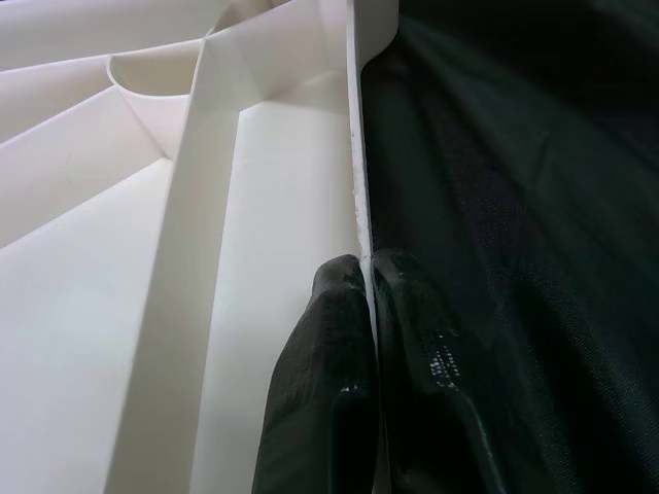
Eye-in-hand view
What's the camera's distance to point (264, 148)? 0.218m.
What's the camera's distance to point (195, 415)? 0.135m.
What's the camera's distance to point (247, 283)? 0.168m.
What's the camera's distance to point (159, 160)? 0.231m.
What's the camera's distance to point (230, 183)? 0.208m.
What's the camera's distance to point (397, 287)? 0.074m.
